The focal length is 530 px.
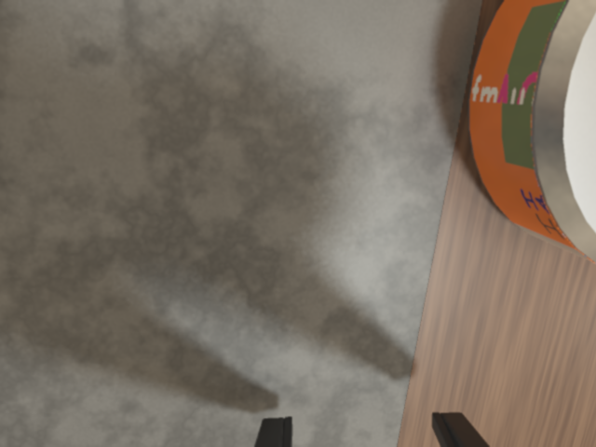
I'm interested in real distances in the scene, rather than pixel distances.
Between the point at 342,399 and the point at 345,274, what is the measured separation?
39 millimetres

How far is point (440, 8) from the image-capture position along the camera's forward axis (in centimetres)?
13.0

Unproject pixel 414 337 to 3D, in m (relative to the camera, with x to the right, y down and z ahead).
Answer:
(0.034, 0.034, 0.154)

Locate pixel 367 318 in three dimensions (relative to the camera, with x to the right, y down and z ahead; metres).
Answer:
(0.020, 0.027, 0.149)

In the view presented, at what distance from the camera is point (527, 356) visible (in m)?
0.165

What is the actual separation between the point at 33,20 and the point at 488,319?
142mm

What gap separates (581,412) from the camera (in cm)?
17.6

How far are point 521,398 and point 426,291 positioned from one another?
2.13 inches

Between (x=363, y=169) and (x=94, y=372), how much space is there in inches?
3.40

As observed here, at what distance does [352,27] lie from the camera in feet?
0.416

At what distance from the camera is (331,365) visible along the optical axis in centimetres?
15.0

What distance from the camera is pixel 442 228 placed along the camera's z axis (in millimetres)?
146

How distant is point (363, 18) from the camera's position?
12.7cm

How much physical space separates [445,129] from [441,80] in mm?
13

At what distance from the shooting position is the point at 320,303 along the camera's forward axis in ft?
0.473

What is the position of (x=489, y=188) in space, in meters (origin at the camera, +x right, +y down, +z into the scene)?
(0.051, -0.009, 0.139)

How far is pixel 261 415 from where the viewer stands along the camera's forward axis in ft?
0.490
